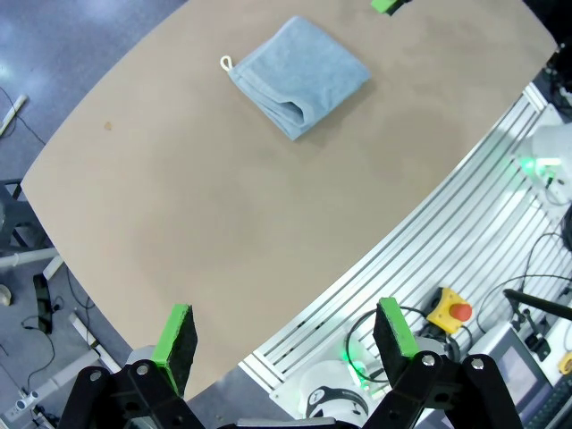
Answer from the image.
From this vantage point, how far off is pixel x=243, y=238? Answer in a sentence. As far as I can tell, pixel x=243, y=238 is 21.4 inches from the camera.
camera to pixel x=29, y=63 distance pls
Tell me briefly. Measured from the camera, pixel x=29, y=63 is 56.5 inches away.
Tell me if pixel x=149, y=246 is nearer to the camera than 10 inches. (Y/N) N.
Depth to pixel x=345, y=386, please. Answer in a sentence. The estimated depth of pixel x=345, y=386 from the camera is 22.4 inches.
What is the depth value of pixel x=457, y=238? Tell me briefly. From the lens, pixel x=457, y=238 is about 26.4 inches away.
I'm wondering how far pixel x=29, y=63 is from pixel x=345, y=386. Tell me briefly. The distance of pixel x=345, y=386 from pixel x=29, y=63 is about 93.3 inches.
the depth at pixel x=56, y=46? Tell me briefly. Pixel x=56, y=46 has a depth from the camera of 56.4 inches.
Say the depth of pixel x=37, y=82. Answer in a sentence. Seen from the camera, pixel x=37, y=82 lies at a depth of 56.6 inches.
